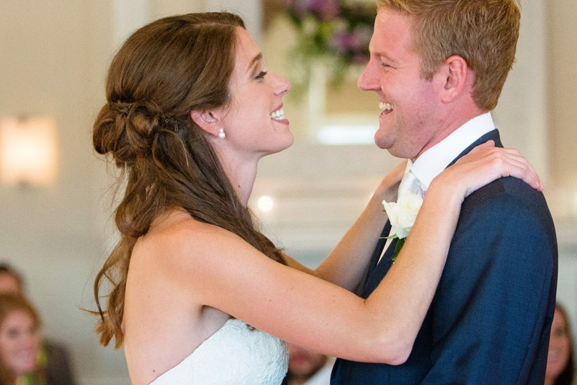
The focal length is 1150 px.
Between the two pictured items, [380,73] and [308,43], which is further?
[308,43]

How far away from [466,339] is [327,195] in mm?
4727

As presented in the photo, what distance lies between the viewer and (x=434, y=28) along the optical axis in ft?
7.28

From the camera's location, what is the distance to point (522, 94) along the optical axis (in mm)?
6604

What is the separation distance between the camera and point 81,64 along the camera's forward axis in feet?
23.4

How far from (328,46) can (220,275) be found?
4.65 metres

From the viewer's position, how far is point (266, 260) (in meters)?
2.12

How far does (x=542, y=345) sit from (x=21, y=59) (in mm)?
5644

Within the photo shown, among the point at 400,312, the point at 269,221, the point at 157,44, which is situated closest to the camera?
the point at 400,312

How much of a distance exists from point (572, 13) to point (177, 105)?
4.87 metres

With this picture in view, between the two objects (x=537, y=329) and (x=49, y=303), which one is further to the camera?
(x=49, y=303)

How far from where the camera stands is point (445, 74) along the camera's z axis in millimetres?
2223

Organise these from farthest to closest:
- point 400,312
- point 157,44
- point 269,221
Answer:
point 269,221 → point 157,44 → point 400,312

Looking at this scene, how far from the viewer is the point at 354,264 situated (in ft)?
8.48

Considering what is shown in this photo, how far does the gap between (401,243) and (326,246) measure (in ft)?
13.7

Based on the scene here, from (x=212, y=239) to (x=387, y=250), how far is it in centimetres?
35

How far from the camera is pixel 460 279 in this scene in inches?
78.7

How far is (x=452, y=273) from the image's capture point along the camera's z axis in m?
2.02

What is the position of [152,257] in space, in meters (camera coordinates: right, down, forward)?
(-0.26, 0.12, 2.21)

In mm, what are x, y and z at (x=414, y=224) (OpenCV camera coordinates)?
(227, 57, 2071)

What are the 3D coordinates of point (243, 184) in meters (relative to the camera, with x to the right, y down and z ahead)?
(-0.10, -0.02, 2.42)

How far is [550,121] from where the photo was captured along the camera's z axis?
6780mm

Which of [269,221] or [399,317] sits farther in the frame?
[269,221]
